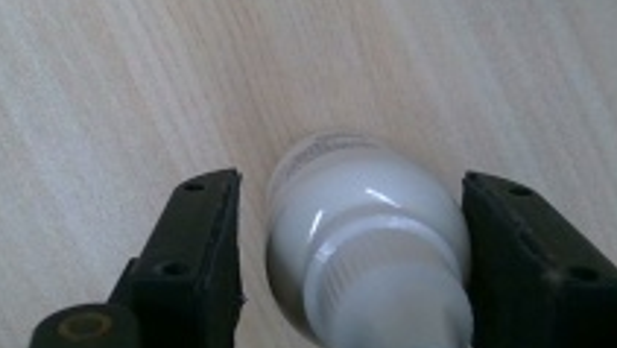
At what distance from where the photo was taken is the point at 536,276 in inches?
3.00

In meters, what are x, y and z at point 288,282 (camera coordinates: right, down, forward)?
(-0.003, 0.015, 0.088)

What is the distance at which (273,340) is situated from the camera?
0.15 metres

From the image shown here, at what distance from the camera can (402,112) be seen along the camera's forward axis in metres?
0.14

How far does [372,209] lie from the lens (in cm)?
8.7

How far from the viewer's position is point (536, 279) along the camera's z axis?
0.08m

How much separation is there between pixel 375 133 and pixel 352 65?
1.6 centimetres

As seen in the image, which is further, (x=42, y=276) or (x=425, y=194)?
(x=42, y=276)

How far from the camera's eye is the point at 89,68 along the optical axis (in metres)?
0.14

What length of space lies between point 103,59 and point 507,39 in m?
0.09

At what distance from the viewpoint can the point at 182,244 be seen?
0.265 feet

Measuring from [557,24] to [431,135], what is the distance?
1.47 inches

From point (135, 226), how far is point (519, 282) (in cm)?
9.0

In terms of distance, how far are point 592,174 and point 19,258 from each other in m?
0.13

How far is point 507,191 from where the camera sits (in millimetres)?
96

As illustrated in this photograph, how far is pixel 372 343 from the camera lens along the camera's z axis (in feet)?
0.24

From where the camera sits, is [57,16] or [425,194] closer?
[425,194]

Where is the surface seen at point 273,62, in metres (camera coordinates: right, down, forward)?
(-0.008, -0.024, 0.140)

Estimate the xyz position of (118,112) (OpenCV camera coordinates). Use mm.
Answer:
(-42, -13, 138)

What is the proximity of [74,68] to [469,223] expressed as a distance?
89 mm
